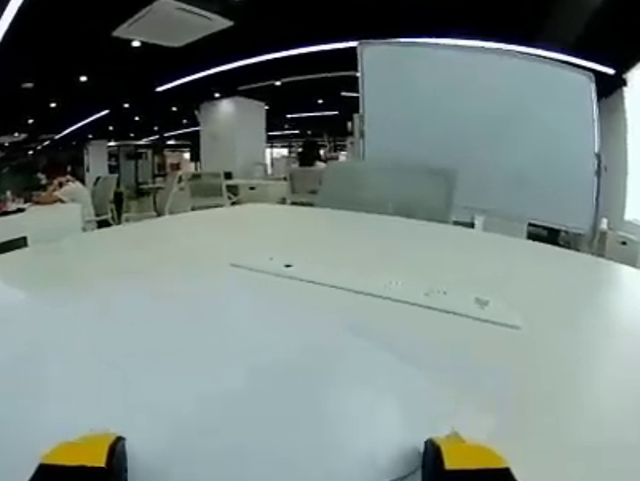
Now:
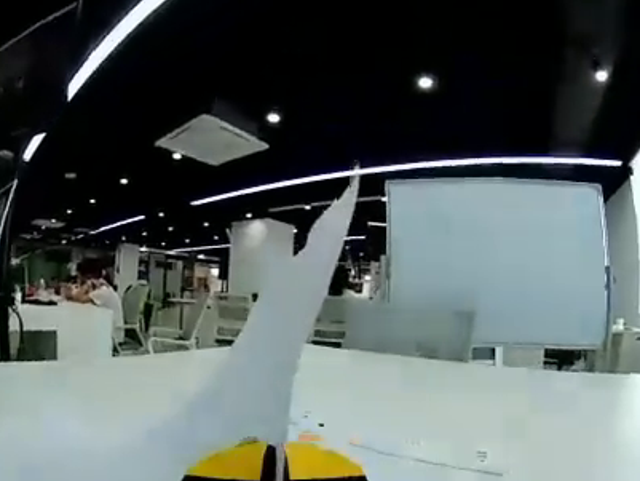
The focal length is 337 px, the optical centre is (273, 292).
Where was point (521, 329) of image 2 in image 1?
[504, 201]
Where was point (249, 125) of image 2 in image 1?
[211, 5]
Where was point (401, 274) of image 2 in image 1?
[376, 137]
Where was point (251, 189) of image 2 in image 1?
[218, 68]
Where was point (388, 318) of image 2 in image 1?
[363, 176]
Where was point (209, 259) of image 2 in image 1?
[180, 144]
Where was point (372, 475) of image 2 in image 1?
[349, 316]
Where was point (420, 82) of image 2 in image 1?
out of view
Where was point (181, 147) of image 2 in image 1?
[139, 34]
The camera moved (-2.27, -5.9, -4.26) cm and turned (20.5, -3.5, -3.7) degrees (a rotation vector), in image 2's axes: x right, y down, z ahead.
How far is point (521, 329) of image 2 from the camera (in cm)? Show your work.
In image 1: (504, 201)
Lens distortion: too large to triangulate
Estimated depth ≈ 92.0 cm
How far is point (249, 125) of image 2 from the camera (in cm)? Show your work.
In image 1: (211, 5)
Lens distortion: too large to triangulate
Estimated depth ≈ 317.2 cm
